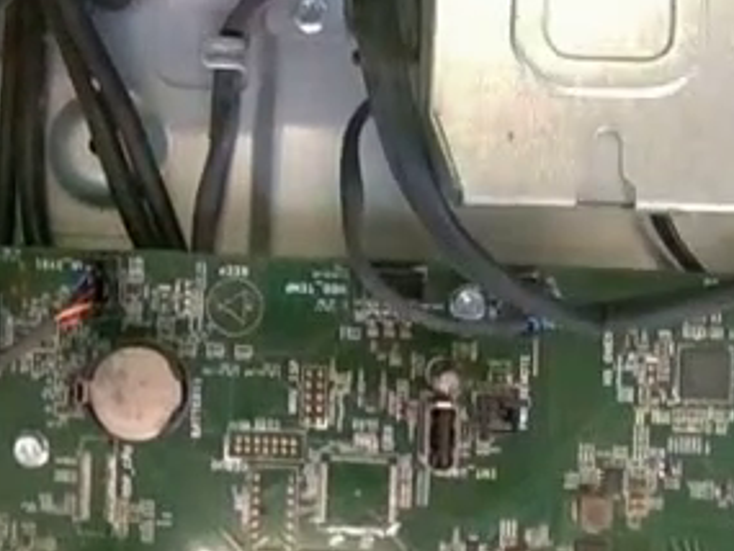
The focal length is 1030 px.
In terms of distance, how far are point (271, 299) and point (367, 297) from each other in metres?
0.021

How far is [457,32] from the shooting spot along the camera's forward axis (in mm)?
141

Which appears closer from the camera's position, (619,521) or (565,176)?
(565,176)

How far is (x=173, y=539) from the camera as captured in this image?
22.3 centimetres

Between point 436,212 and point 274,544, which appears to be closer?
point 436,212

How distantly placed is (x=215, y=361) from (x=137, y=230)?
3.6cm

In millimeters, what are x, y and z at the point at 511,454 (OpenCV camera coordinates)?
(31, 38, 225)

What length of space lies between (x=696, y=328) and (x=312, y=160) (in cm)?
9.2

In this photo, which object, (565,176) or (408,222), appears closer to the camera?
(565,176)

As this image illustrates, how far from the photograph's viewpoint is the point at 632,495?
0.226 meters

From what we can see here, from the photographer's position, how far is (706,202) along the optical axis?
143 millimetres

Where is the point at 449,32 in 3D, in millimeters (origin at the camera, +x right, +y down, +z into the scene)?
(11, -34, 140)

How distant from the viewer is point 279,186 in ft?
0.775

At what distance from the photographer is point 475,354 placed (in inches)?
8.83

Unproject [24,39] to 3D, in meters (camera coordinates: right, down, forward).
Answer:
(-0.080, -0.055, 0.231)

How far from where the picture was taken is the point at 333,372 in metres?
0.224

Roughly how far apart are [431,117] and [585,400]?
104 millimetres

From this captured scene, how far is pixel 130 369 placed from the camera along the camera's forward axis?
0.216m

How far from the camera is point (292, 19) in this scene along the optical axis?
23.3cm

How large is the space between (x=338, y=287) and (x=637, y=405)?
0.069 meters
